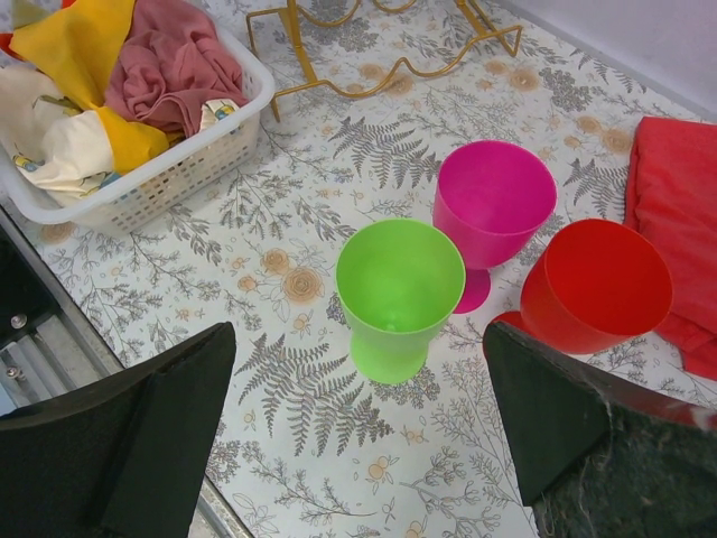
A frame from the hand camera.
To hide the pink cup, which half of the photo should you cover, the left or right?
=> Right.
Would swinging the camera left bring the red cloth at column 173, row 67 closer to the middle of the image?
=> Yes.
Suppose the image is mirrored across its vertical midline. Is the pink cup then right or left of centre?
=> Left.
